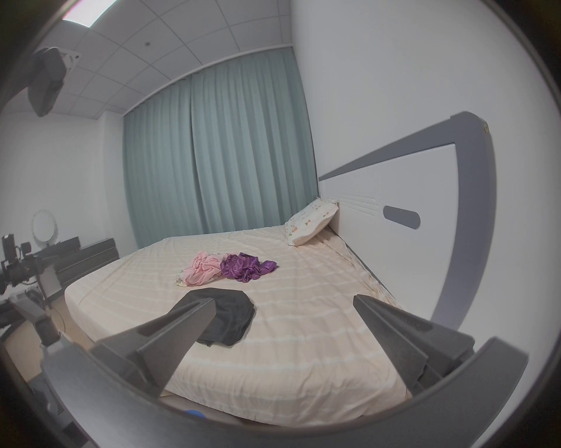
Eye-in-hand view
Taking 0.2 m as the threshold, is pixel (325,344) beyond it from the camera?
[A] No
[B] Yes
[B] Yes
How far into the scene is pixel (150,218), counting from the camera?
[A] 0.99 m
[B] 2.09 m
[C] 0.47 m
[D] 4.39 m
[B] 2.09 m
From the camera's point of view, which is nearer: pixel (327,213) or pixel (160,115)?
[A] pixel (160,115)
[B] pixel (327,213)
[B] pixel (327,213)
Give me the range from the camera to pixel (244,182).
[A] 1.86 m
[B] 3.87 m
[A] 1.86 m
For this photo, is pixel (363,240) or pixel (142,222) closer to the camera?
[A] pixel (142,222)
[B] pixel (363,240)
[B] pixel (363,240)
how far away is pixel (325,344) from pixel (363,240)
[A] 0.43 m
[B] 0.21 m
[A] 0.43 m
